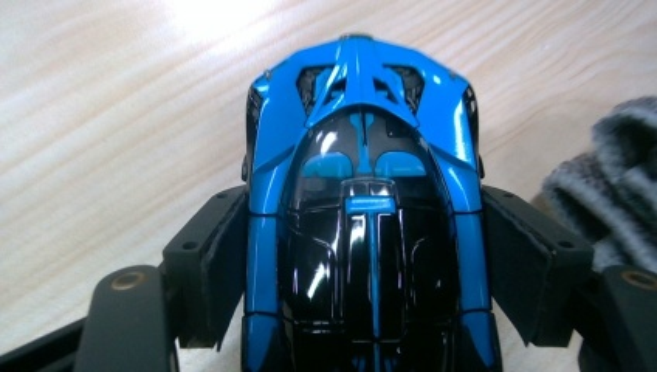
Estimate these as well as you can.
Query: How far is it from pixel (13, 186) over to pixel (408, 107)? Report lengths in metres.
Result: 0.142
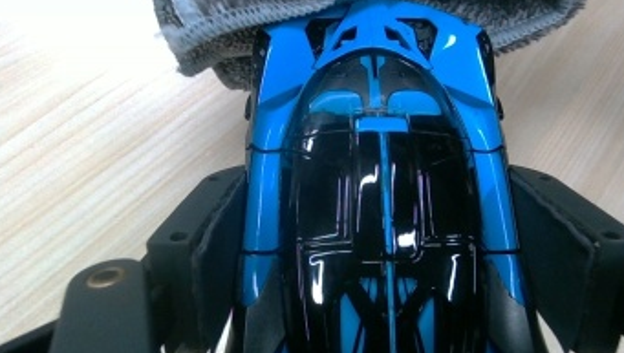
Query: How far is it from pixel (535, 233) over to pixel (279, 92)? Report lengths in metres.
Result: 0.063
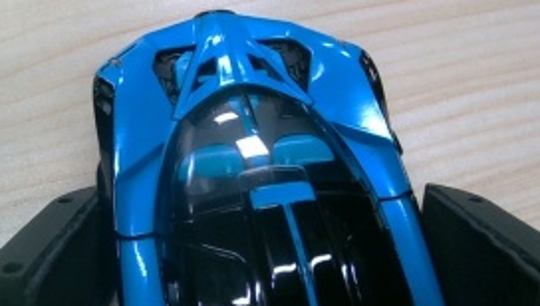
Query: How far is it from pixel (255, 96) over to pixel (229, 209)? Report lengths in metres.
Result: 0.025
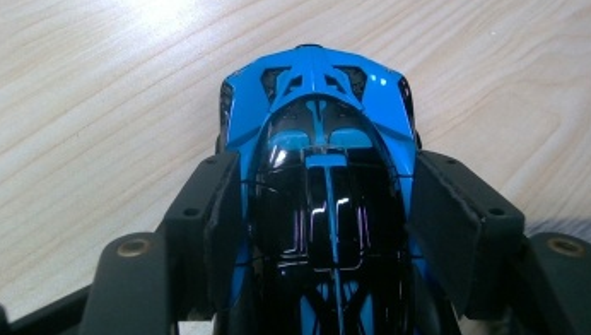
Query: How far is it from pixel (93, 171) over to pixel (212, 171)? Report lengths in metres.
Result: 0.079
